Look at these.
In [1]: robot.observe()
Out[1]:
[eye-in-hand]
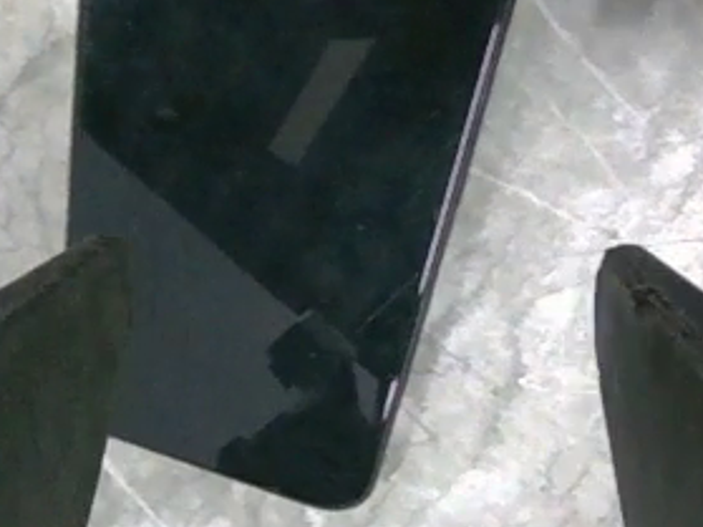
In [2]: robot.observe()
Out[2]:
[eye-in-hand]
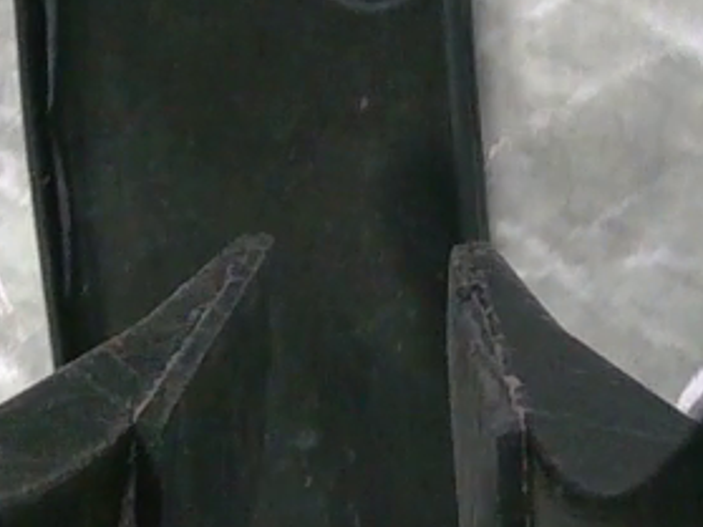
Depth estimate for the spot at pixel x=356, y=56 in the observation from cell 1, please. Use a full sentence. The range from the camera to the spot at pixel x=356, y=56 in the observation from cell 1 is 17.8 cm.
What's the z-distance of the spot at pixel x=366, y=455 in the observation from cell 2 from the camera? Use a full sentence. The spot at pixel x=366, y=455 in the observation from cell 2 is at a depth of 19.0 cm.
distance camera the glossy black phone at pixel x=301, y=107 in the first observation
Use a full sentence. The distance between the lens and the glossy black phone at pixel x=301, y=107 in the first observation is 18.6 cm.
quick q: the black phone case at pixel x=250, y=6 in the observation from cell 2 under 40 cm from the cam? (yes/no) Yes
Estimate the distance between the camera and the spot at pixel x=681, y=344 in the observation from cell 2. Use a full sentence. The depth of the spot at pixel x=681, y=344 in the observation from cell 2 is 17.3 cm.
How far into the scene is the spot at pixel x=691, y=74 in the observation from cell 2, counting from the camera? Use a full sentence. The depth of the spot at pixel x=691, y=74 in the observation from cell 2 is 16.3 cm.
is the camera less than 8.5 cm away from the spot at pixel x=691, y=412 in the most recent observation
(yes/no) No
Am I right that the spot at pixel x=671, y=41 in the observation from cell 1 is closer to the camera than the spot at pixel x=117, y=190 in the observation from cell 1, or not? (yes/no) Yes
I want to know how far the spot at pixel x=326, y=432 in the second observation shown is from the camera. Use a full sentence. In camera coordinates, the spot at pixel x=326, y=432 in the second observation shown has a depth of 19.2 cm.
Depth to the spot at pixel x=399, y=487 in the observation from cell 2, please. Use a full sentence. The estimated depth of the spot at pixel x=399, y=487 in the observation from cell 2 from the camera is 18.9 cm.
